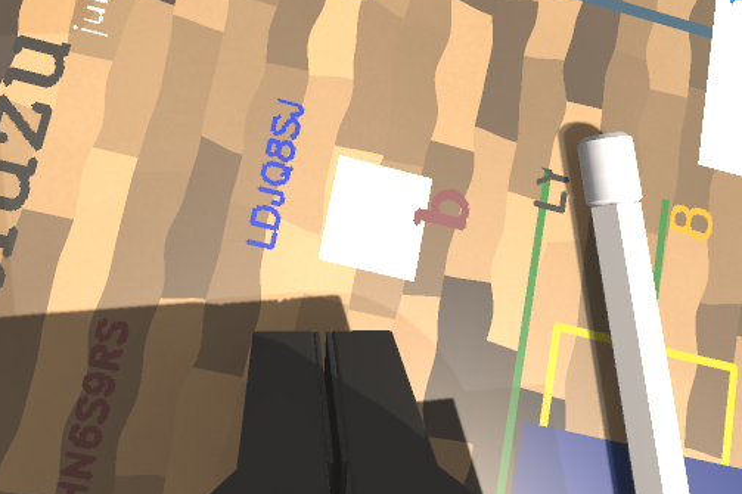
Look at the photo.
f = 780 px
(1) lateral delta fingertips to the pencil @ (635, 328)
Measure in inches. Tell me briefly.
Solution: 2.2 inches right, roughly.
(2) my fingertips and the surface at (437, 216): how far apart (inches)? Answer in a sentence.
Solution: The fingertips are 1.4 inches from the surface at (437, 216).
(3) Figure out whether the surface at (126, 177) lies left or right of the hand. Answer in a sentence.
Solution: It's left for the surface at (126, 177).
